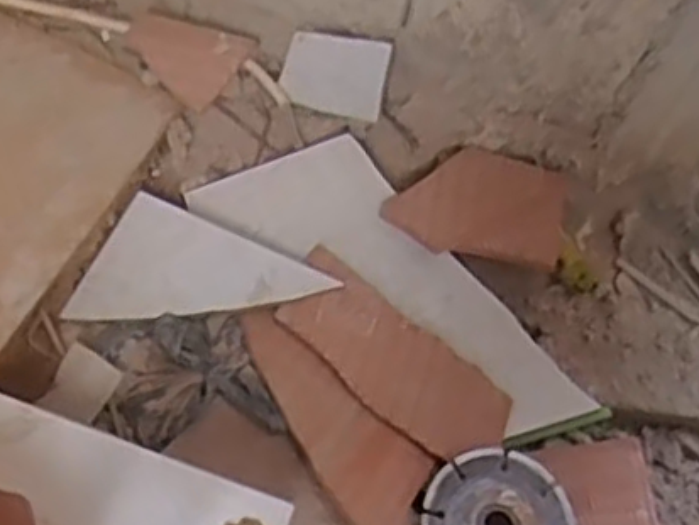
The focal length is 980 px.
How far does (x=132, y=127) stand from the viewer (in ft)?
2.450

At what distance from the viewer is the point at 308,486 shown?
64.0 centimetres

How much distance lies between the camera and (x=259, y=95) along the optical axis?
2.565 feet

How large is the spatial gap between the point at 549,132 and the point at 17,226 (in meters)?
0.388

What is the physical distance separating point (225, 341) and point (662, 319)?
304 mm

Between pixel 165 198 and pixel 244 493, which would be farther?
pixel 165 198

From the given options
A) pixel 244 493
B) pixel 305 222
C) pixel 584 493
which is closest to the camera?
pixel 244 493

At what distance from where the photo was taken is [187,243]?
0.712 metres

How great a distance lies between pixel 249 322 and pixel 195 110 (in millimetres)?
179

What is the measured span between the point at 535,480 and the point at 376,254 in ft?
0.636

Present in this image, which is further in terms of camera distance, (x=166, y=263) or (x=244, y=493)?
(x=166, y=263)

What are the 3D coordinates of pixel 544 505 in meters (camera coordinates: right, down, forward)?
(0.125, 0.157, 0.638)

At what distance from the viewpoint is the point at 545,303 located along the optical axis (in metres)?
0.701

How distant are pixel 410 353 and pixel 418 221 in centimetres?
9.2

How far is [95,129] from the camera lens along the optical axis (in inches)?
29.32

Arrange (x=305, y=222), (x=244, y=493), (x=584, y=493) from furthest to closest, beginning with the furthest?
1. (x=305, y=222)
2. (x=584, y=493)
3. (x=244, y=493)

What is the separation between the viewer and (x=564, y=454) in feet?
2.169

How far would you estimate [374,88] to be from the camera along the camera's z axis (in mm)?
737

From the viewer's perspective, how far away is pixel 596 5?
632 mm

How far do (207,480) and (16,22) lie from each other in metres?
0.427

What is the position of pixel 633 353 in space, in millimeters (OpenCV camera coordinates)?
(193, 62, 681)

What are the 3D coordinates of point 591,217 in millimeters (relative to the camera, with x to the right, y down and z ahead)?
(177, -33, 738)

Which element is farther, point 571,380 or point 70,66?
point 70,66
